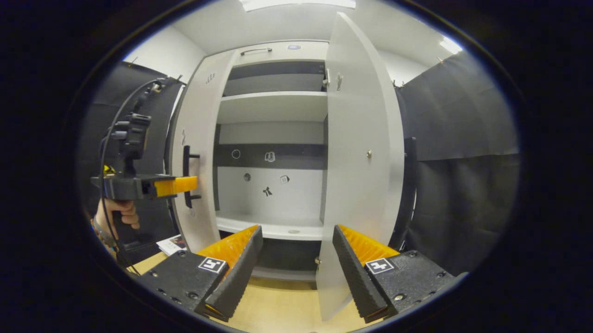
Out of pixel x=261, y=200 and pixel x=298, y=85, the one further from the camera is pixel x=261, y=200.
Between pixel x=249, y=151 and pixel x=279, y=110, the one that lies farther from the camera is pixel x=249, y=151.
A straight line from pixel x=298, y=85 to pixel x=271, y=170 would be 0.428 m long.
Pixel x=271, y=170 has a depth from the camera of 0.633 m.
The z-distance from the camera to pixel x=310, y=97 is 0.369 m.
